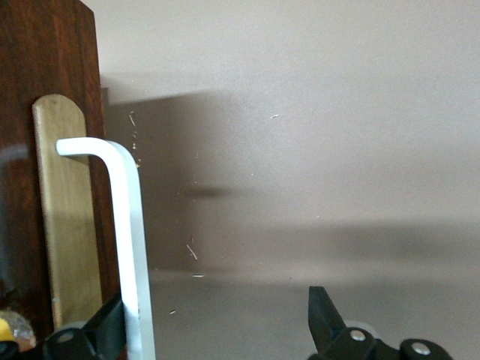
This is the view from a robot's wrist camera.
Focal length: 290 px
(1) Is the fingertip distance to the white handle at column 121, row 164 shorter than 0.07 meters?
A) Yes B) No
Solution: B)
